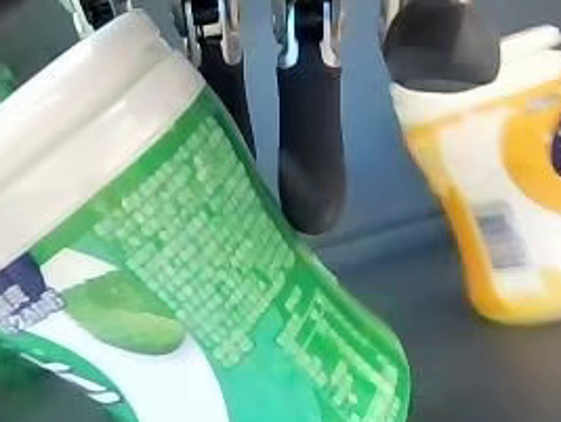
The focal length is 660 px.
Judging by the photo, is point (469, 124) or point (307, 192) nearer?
point (307, 192)

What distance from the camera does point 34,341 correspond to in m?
0.115

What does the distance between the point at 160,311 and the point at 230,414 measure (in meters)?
0.027

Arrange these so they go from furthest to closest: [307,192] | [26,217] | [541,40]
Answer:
[541,40], [307,192], [26,217]

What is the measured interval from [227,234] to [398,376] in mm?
53

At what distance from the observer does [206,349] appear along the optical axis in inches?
4.95

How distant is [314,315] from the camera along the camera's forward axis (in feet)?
0.455

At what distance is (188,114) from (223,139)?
0.035ft

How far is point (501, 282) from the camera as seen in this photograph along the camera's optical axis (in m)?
0.250

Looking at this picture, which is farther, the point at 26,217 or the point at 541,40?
the point at 541,40

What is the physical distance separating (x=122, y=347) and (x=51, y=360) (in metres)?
0.014

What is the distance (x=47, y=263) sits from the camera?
0.108 meters

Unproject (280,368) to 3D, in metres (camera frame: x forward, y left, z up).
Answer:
(0.133, 0.000, -0.030)

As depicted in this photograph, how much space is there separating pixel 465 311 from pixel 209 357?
0.523ft

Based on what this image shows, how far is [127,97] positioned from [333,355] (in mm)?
69

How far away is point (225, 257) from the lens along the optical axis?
125 mm

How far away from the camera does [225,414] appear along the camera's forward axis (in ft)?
0.431

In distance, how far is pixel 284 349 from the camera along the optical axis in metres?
0.134

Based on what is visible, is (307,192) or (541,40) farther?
(541,40)

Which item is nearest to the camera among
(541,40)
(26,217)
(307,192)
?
(26,217)

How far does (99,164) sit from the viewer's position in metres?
0.106

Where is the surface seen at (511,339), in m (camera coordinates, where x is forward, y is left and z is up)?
(0.228, -0.076, -0.042)

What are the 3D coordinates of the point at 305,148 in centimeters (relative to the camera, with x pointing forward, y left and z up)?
(14.7, -0.5, 1.4)
